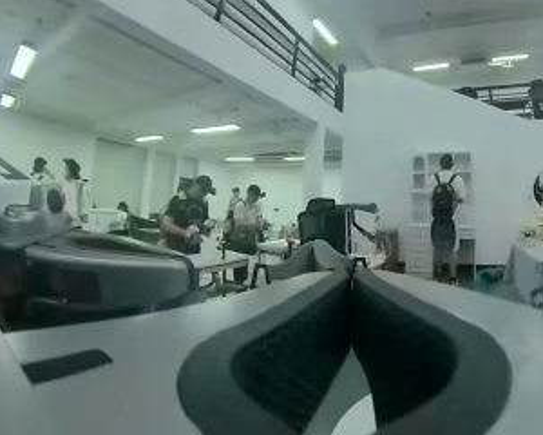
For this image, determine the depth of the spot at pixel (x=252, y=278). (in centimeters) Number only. 237
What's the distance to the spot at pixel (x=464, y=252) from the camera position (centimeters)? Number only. 384
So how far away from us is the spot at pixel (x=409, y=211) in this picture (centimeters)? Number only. 432
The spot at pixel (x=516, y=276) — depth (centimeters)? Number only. 168
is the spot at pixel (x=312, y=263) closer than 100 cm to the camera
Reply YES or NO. NO
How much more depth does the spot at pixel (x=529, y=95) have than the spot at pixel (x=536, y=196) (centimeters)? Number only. 95
